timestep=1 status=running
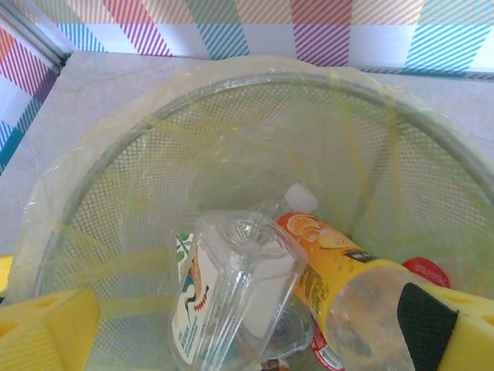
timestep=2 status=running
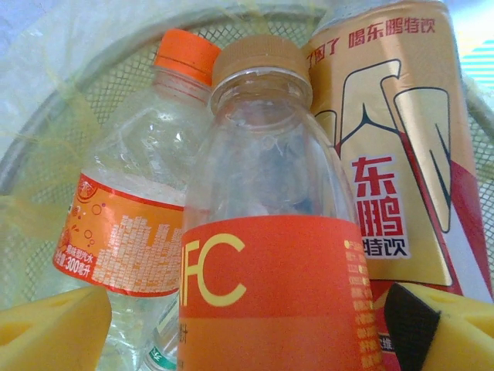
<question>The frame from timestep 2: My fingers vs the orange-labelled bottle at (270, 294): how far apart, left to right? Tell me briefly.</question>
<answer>Just about 0.5 centimetres to the right.</answer>
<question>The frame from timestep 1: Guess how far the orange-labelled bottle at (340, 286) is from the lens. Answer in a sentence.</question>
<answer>The depth is 16.7 centimetres.</answer>
